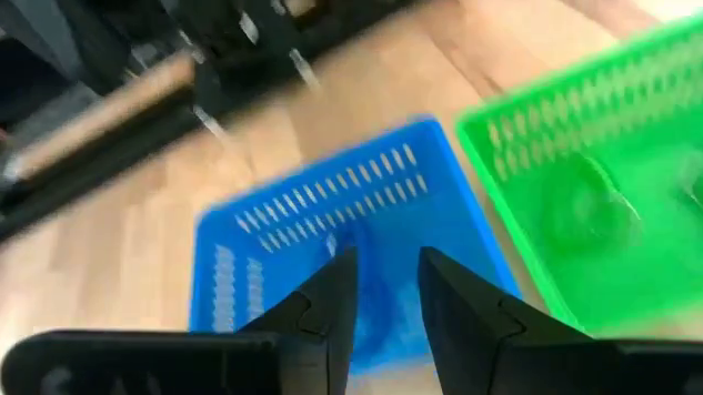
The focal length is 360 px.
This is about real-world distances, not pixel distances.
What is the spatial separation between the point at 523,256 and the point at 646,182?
10.2 cm

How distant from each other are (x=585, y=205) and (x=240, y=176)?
0.254 m

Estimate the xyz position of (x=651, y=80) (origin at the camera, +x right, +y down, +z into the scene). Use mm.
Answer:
(150, -58, 176)

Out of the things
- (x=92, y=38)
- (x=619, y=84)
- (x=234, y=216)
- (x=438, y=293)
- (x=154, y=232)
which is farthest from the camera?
(x=154, y=232)

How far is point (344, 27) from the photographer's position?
0.335m

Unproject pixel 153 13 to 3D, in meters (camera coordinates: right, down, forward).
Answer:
(-0.096, -0.089, 0.175)

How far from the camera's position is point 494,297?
2.80 inches

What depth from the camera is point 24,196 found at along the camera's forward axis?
0.417 meters

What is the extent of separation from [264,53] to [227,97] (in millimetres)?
54

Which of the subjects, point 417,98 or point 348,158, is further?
point 417,98

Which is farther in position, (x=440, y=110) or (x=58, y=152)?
(x=58, y=152)

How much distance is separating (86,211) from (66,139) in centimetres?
16.3

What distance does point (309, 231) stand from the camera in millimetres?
238

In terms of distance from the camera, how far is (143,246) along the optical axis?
316 millimetres

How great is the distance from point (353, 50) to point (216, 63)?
132mm

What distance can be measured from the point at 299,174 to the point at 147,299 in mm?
180

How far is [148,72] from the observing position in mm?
490

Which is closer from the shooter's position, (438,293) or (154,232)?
(438,293)

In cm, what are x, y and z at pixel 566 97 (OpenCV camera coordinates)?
(10.7, -5.0, 17.6)

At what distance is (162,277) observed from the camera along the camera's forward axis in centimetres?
28.8

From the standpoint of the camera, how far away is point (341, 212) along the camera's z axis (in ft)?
0.750

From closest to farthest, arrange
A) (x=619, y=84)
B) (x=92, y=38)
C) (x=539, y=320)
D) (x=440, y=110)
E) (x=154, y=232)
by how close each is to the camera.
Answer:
(x=539, y=320) < (x=92, y=38) < (x=619, y=84) < (x=440, y=110) < (x=154, y=232)

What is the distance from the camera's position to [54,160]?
0.430 m
